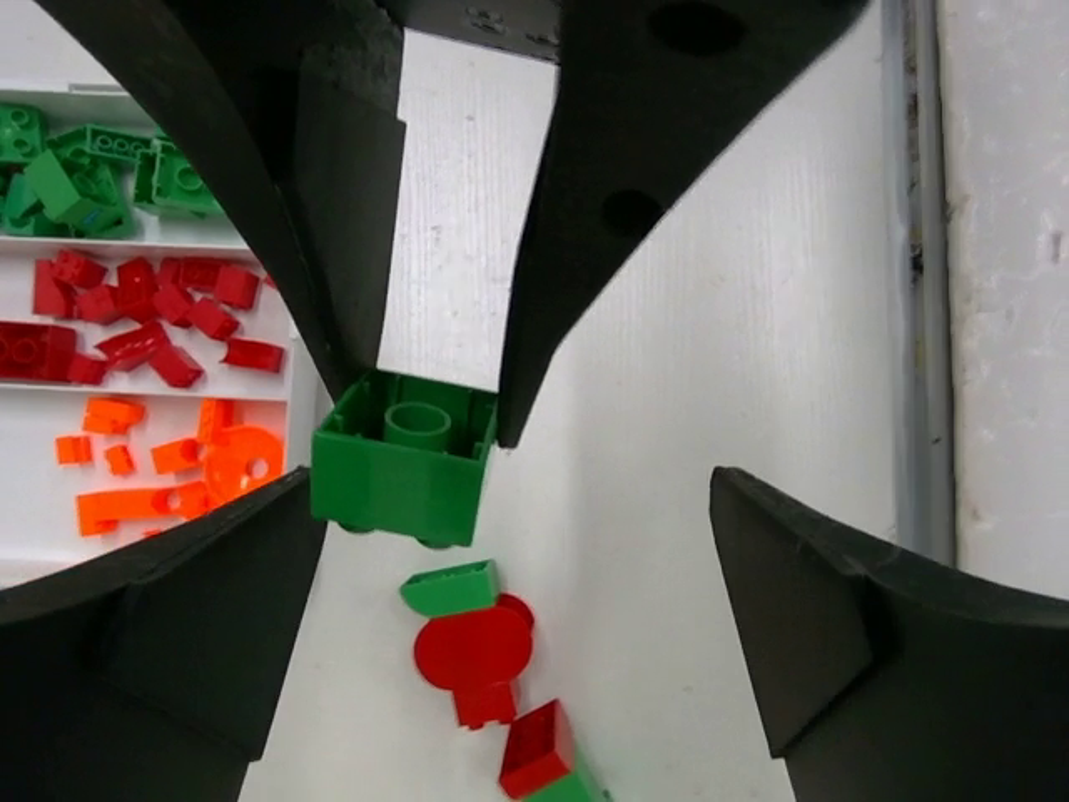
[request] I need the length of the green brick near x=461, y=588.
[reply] 4.8cm
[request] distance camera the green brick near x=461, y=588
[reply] 33.8cm
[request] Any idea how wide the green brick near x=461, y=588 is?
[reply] 2.3cm
